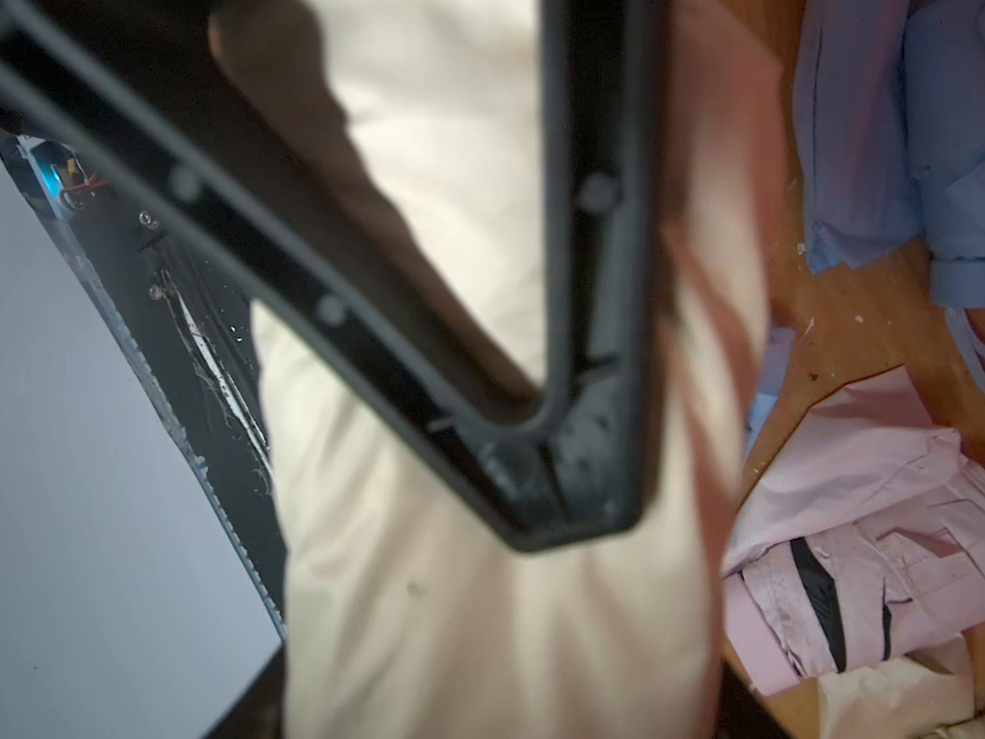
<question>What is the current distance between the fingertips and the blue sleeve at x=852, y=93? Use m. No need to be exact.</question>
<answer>0.27 meters</answer>
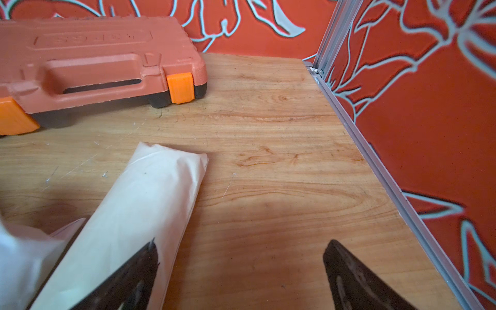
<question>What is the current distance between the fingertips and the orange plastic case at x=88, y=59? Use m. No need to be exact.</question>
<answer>0.28 meters</answer>
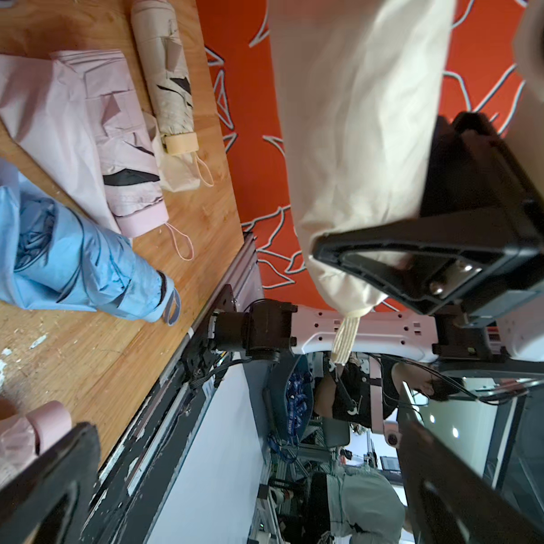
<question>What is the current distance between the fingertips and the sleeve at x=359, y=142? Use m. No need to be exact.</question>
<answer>0.10 meters</answer>
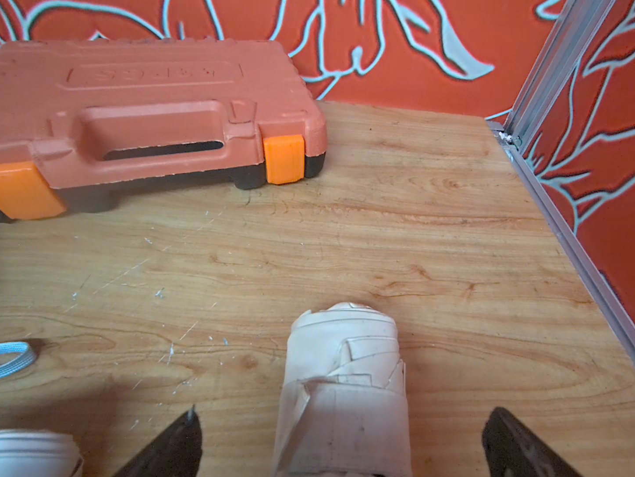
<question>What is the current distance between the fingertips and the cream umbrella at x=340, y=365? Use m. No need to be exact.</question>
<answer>0.04 meters</answer>
